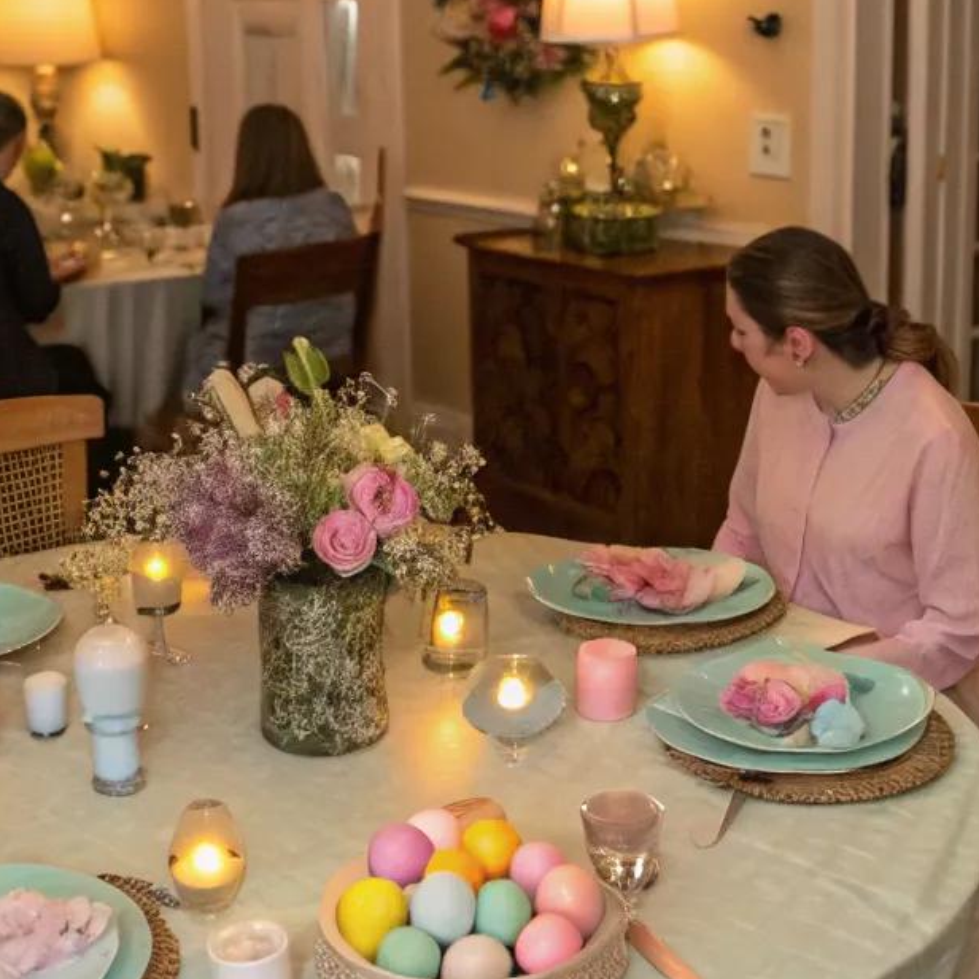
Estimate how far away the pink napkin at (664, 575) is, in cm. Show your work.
Opposite edges: (581, 564), (744, 579)
True size: about 19.5 cm
Size in the image = sqrt((744 - 581)^2 + (579 - 564)^2) = 164 px
Focal length: about 1860 px
Distance from the camera = focal length * true size / size in the image = 1860 * 19.5 / 164 = 221.2 cm
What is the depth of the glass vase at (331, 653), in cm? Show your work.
Opposite edges: (325, 575), (325, 758)
True size: about 18.4 cm
Size in the image = 758 - 575 = 183 px
Distance from the camera = focal length * true size / size in the image = 1860 * 18.4 / 183 = 187.0 cm
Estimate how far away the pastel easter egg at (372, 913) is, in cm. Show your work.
Opposite edges: (395, 883), (346, 943)
True size: about 6.2 cm
Size in the image = sqrt((395 - 346)^2 + (943 - 883)^2) = 77 px
Distance from the camera = focal length * true size / size in the image = 1860 * 6.2 / 77 = 149.8 cm
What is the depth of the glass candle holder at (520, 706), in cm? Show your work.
Opposite edges: (475, 731), (548, 667)
True size: about 9.9 cm
Size in the image = sqrt((548 - 475)^2 + (731 - 667)^2) = 97 px
Distance from the camera = focal length * true size / size in the image = 1860 * 9.9 / 97 = 189.8 cm
